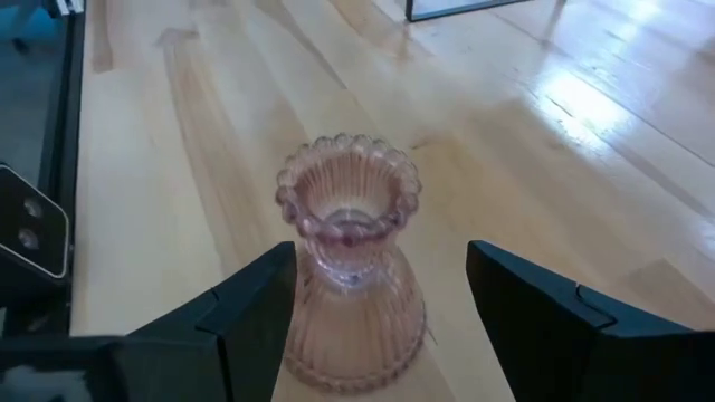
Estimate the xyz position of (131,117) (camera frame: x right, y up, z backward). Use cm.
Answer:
(-15.9, 5.7, -25.5)

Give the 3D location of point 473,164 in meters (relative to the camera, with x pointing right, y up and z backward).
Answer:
(0.073, 0.021, -0.227)

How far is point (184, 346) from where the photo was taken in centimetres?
4.6

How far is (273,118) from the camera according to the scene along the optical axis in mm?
254

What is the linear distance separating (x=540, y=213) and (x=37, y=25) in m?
0.461

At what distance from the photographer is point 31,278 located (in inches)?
5.77

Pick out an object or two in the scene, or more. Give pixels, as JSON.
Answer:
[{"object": "pink glass holder", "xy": [349, 268]}]

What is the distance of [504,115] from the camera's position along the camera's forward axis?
25.8 cm

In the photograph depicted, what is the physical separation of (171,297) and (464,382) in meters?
0.136

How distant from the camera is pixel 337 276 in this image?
4.66 inches

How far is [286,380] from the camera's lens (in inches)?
5.81

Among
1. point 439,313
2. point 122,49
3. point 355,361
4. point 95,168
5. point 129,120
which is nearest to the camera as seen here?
point 355,361

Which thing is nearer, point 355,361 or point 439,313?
point 355,361

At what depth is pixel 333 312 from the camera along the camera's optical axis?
0.134m

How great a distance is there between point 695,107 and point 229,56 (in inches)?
14.31

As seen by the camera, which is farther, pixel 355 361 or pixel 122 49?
pixel 122 49

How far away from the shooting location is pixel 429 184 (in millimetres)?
216

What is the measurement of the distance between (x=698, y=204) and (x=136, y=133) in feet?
1.149
